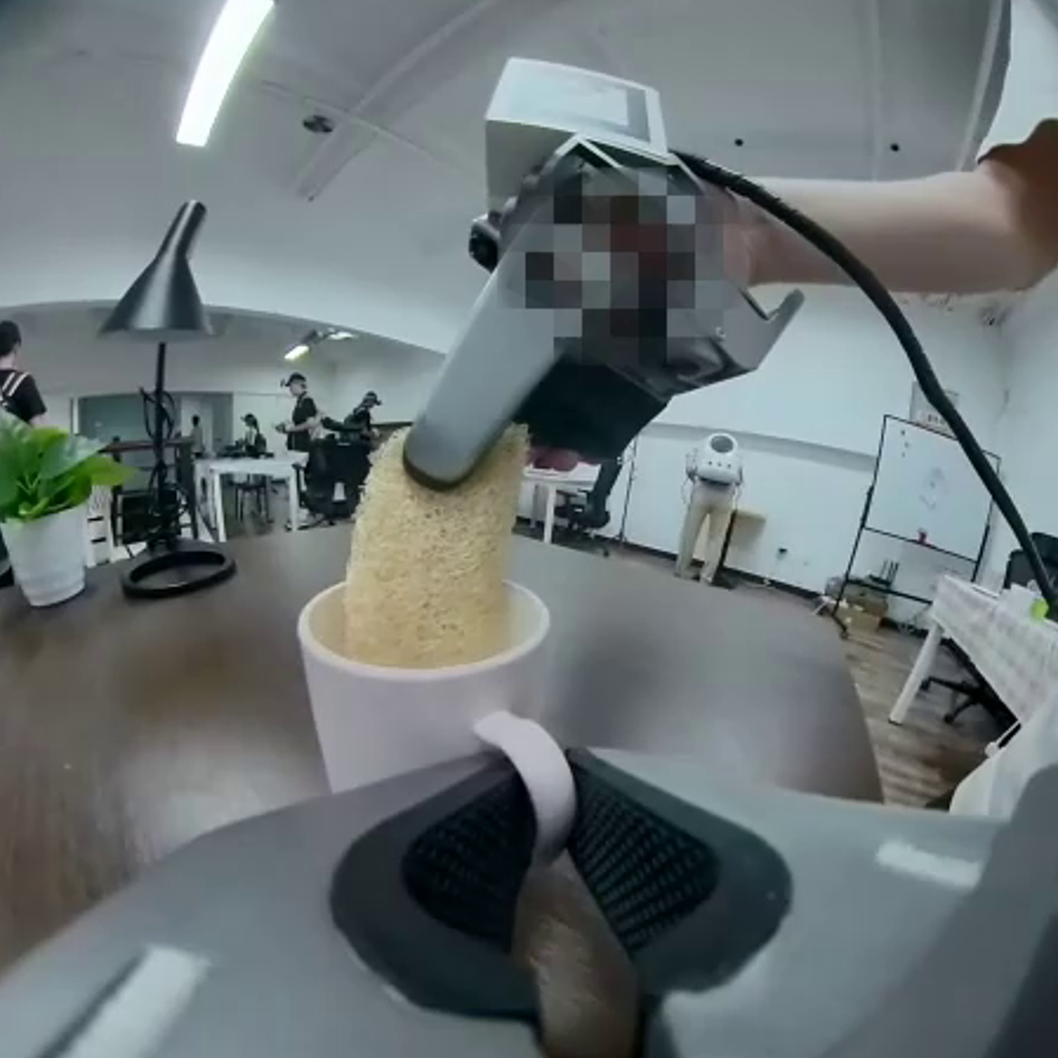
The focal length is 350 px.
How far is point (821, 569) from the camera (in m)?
2.86
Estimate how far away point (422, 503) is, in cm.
11.3
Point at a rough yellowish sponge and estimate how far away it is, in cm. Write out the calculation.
Location: (427, 564)
Edges: (355, 536), (505, 551)
Size in the image = √((505 − 355)² + (551 − 536)²) = 151 px
Actual size ≈ 5.2 cm
Depth = focal length × actual size ÷ size in the image = 350 × 5.2 ÷ 151 = 12.1 cm
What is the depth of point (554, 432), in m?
0.15
